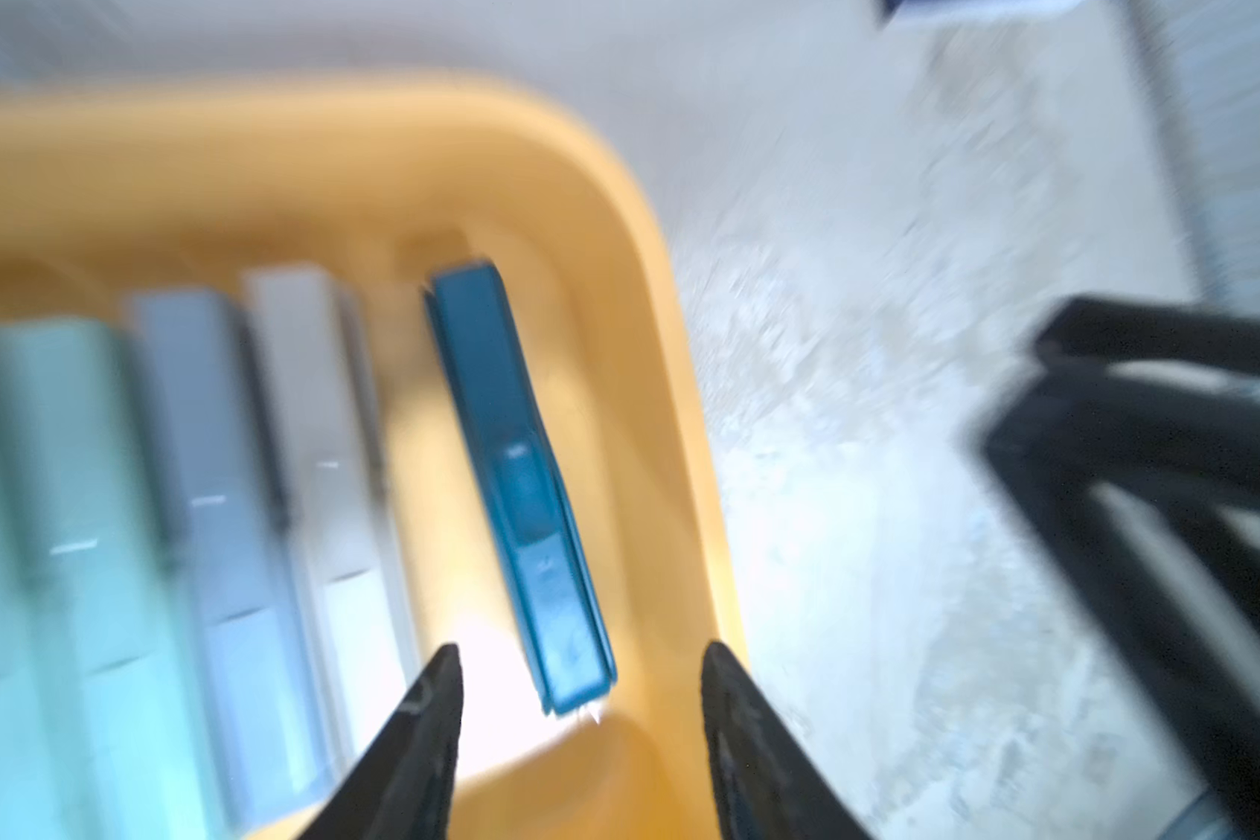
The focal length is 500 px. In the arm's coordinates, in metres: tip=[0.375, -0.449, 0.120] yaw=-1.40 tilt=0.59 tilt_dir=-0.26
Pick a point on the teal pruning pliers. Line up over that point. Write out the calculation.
Teal pruning pliers: pixel (513, 481)
Spot straight below the gripper: (535, 564)
Error right in the image ≈ -0.008 m
Error up in the image ≈ 0.026 m
Image right, in the arm's axes = (cos(yaw), sin(yaw)) = (cos(-1.40), sin(-1.40)) = (0.170, -0.985)
Image up, in the arm's axes = (-sin(yaw), cos(yaw)) = (0.985, 0.170)
Move = error right · image right + error up · image up = -0.008 · (0.170, -0.985) + 0.026 · (0.985, 0.170) = (0.024, 0.012) m
Target = tip + move = (0.375, -0.449) + (0.024, 0.012) = (0.399, -0.437) m
Length of the move = √(0.024² + 0.012²) = 0.027 m
Already lined up (within 0.02 m)? 0.027 ≥ 0.02, so no
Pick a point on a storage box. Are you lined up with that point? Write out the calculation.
Storage box: pixel (629, 257)
Spot straight below the gripper: (535, 564)
Error right in the image ≈ 0.020 m
Error up in the image ≈ 0.086 m
Image right, in the arm's axes = (cos(yaw), sin(yaw)) = (cos(-1.40), sin(-1.40)) = (0.170, -0.985)
Image up, in the arm's axes = (-sin(yaw), cos(yaw)) = (0.985, 0.170)
Move = error right · image right + error up · image up = 0.020 · (0.170, -0.985) + 0.086 · (0.985, 0.170) = (0.088, -0.005) m
Target = tip + move = (0.375, -0.449) + (0.088, -0.005) = (0.463, -0.454) m
Length of the move = √(0.088² + (-0.005)²) = 0.088 m
Lined up (within 0.02 m)? 0.088 ≥ 0.02, so no
